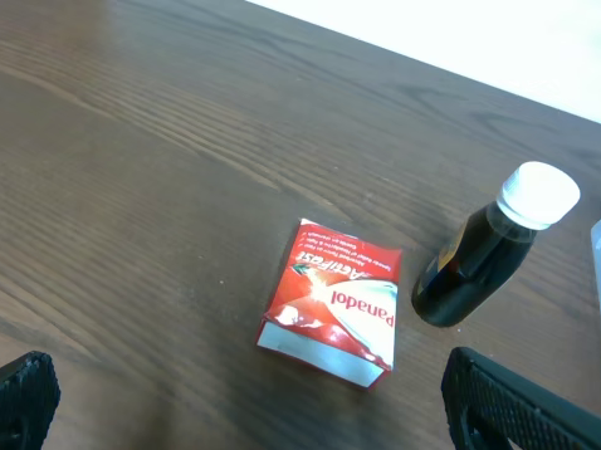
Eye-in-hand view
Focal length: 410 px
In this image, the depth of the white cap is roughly 19.7 centimetres.
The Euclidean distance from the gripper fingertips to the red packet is 13.4 centimetres.
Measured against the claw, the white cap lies right.
